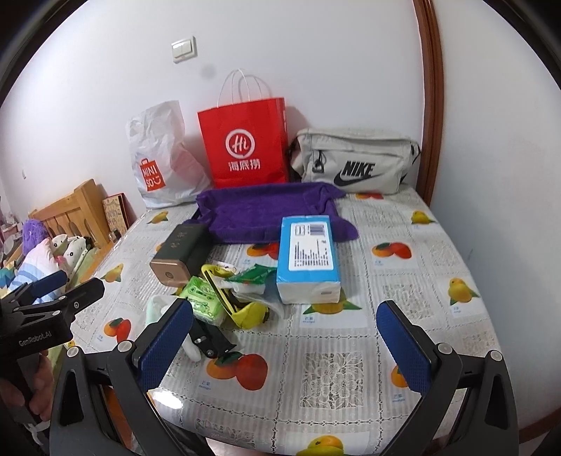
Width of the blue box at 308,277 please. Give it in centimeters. around 8.8 cm
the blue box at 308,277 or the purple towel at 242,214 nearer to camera the blue box
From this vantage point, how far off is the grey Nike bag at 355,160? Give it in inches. around 21.0 in
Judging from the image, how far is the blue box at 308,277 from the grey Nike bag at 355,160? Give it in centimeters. around 38.9 cm
